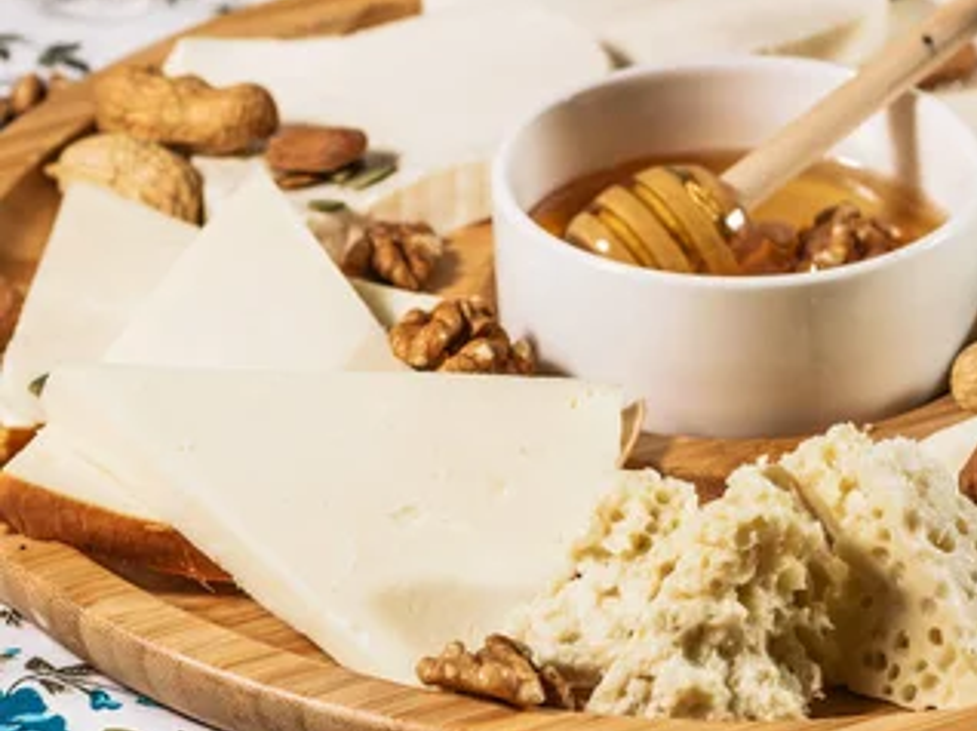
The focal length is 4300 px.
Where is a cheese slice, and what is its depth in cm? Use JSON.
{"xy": [357, 489], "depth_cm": 67.5}
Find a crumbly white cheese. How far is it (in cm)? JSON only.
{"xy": [926, 582], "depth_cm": 65.0}
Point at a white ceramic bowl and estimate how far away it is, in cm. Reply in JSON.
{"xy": [745, 317], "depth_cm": 70.8}
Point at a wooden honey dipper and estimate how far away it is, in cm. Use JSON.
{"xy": [726, 201], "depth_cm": 73.8}
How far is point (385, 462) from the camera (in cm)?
68.0
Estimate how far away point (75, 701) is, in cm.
67.5
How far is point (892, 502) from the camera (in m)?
0.65
